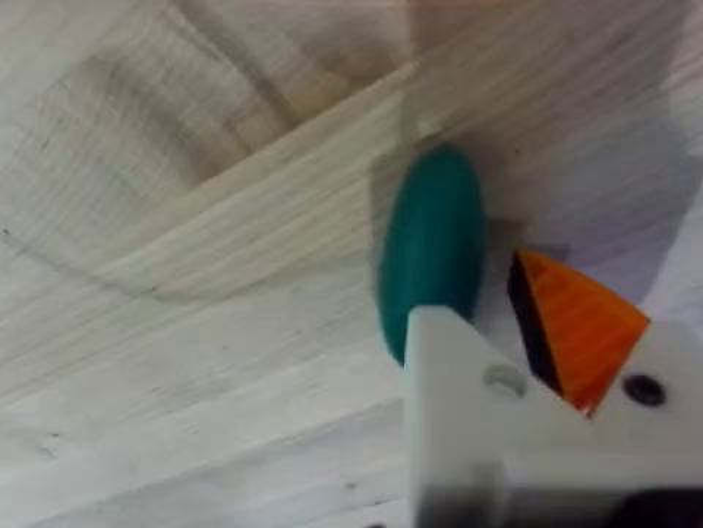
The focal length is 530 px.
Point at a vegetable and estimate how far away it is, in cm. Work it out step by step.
Pixel: (429, 241)
Endpoints: (381, 246), (484, 263)
Size in the image = √((484 − 381)² + (263 − 246)²) = 104 px
Physical size ≈ 3.6 cm
Depth = focal length × physical size ÷ size in the image = 530 × 3.6 ÷ 104 = 18.3 cm
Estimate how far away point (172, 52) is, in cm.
15.3
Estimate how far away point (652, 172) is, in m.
0.17
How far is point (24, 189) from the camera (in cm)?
18.0
